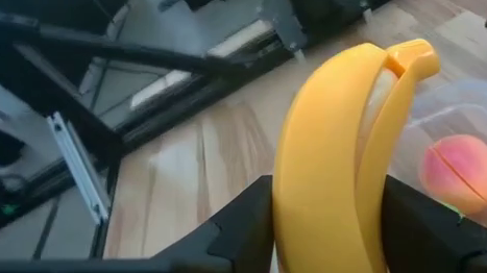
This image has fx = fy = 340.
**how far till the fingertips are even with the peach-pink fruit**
9.2 centimeters

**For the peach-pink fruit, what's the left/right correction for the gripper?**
right by 9.5 centimeters

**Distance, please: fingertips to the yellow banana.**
3.0 centimeters

